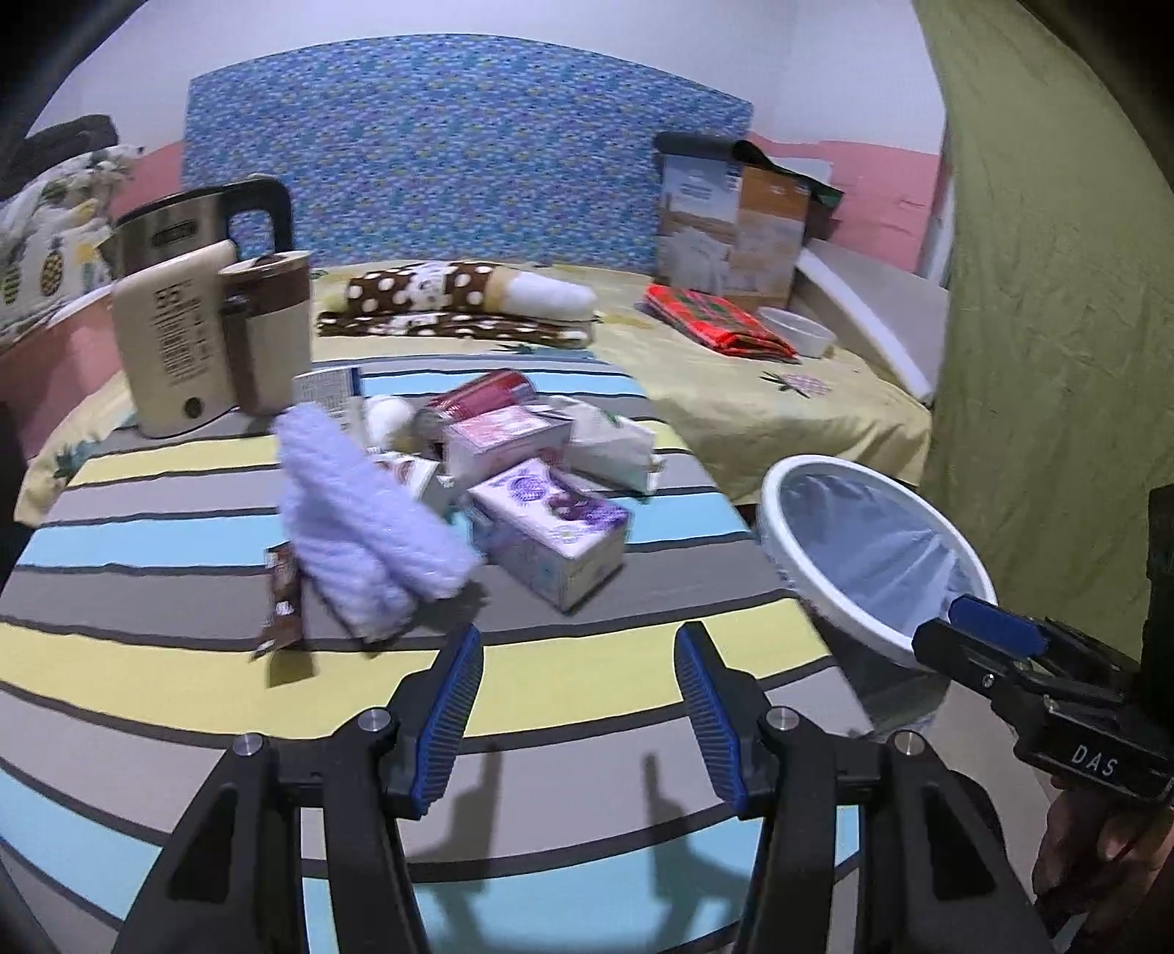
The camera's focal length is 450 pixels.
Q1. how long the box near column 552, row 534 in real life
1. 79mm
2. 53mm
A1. 1

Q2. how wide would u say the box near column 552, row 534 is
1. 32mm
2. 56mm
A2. 2

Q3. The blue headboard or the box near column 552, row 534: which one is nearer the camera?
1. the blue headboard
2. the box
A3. 2

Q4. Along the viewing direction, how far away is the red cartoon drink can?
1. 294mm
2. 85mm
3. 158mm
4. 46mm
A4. 1

